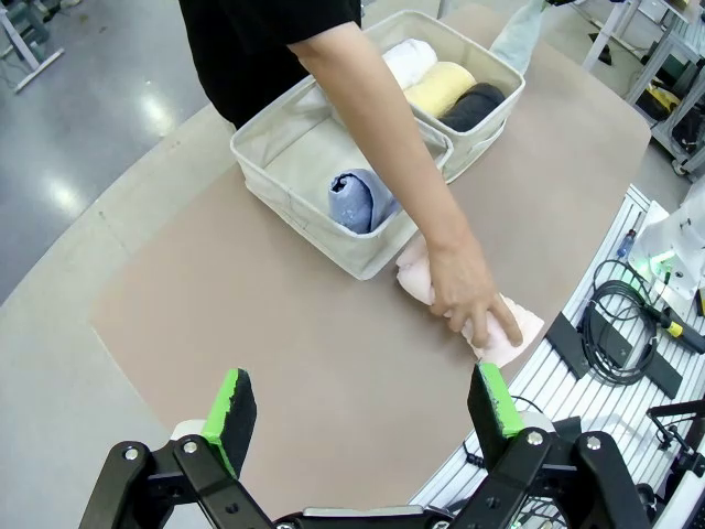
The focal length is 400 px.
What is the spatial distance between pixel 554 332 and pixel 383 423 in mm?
417

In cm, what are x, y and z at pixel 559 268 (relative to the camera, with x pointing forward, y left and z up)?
(62.8, -36.1, 0.1)

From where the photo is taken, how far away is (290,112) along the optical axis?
0.662 meters

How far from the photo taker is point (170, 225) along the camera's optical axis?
0.646 m

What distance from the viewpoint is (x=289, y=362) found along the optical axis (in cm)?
57.2

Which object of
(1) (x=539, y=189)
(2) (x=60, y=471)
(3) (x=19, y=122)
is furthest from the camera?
(3) (x=19, y=122)

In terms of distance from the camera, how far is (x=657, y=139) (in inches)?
71.10

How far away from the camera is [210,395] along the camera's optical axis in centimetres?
55.2

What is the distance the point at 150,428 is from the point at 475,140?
142.0cm

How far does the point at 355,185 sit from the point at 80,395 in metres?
1.525

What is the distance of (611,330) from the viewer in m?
0.724

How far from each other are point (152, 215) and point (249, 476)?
1.430m

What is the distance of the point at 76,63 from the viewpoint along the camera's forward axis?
2072mm

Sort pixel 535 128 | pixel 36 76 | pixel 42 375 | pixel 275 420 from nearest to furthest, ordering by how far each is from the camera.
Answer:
pixel 275 420 < pixel 535 128 < pixel 42 375 < pixel 36 76

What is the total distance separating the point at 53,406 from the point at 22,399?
217 mm

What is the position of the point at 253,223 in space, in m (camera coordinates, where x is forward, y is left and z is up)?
(0.648, 0.162, 0.076)

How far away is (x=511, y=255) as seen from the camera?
634 millimetres

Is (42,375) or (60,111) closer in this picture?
(42,375)

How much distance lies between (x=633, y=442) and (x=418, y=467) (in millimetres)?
540

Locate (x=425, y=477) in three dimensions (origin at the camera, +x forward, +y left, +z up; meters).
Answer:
(0.516, -0.108, -0.302)

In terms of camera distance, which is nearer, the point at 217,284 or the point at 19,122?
the point at 217,284

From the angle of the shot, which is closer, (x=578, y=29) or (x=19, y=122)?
(x=19, y=122)

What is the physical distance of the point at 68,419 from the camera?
1.270 m
